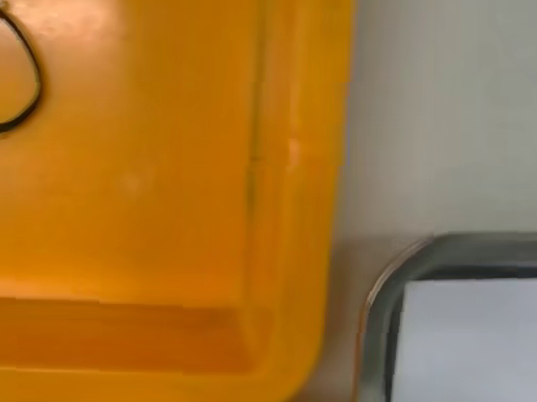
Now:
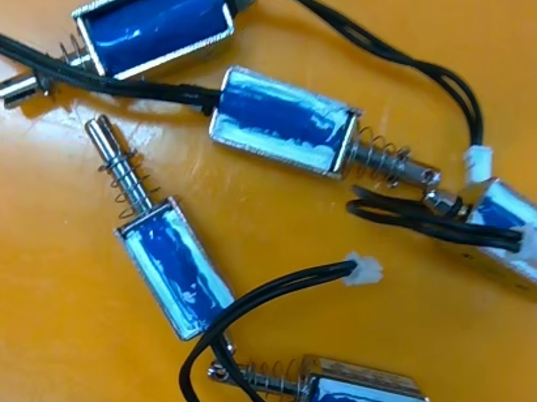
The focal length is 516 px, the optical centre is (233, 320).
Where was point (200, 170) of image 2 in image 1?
out of view
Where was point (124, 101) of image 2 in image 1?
out of view
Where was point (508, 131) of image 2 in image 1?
out of view
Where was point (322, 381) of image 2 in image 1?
out of view
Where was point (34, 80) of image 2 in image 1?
out of view
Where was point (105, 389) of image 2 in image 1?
out of view
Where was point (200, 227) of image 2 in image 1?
out of view
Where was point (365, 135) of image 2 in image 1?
out of view
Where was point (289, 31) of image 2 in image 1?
out of view
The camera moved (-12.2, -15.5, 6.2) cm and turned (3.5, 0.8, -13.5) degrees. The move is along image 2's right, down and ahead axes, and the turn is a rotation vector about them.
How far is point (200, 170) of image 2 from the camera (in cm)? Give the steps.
In image 1: out of view, so can't triangulate
Estimated depth ≈ 12.3 cm
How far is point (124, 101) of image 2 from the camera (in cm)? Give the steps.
In image 1: out of view, so can't triangulate
Estimated depth ≈ 11.9 cm
